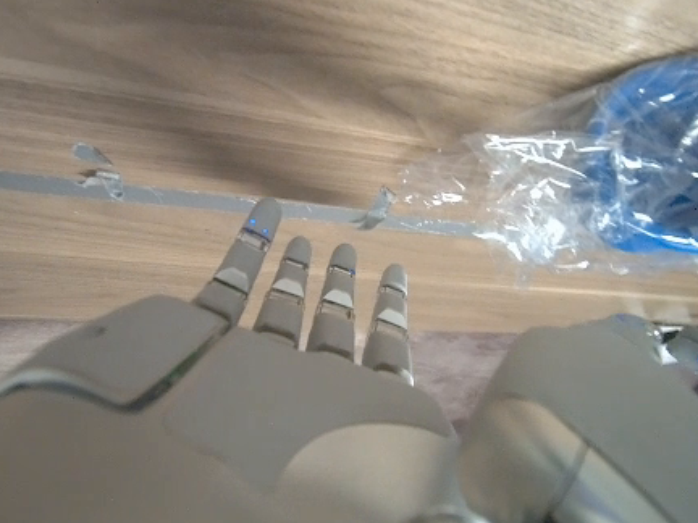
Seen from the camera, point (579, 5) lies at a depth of 13.7 centimetres.
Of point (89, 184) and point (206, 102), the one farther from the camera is point (89, 184).
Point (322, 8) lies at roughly 13.6 centimetres from the camera.
